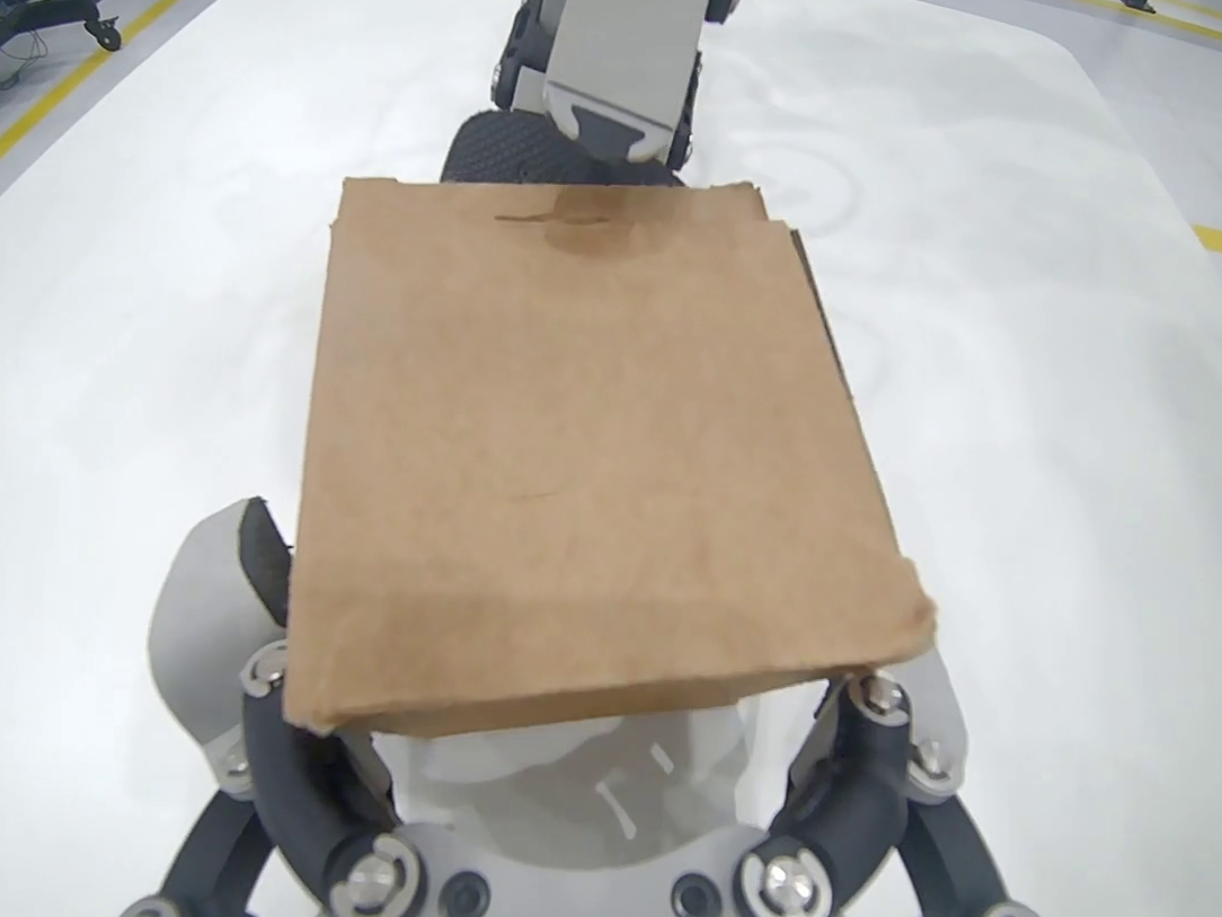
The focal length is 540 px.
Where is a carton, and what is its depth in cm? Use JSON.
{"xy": [575, 446], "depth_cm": 7.9}
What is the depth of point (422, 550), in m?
0.071
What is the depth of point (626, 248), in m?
0.097
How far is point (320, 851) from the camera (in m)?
0.061
